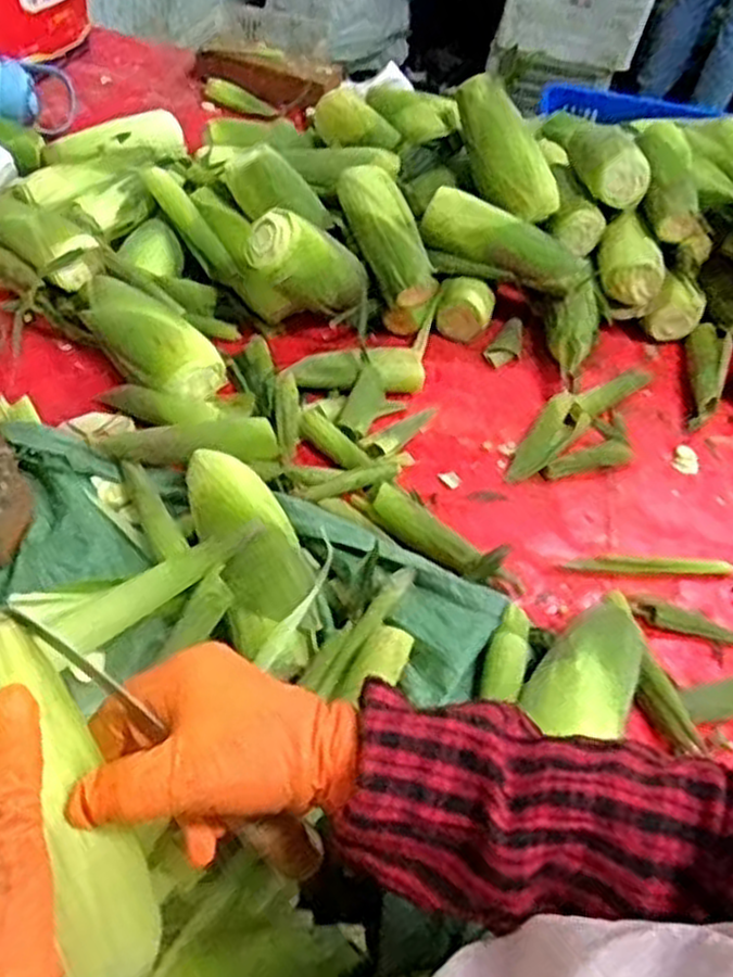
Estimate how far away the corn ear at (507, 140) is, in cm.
101.7
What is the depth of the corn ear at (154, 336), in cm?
86.9
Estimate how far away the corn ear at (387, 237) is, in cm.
96.3
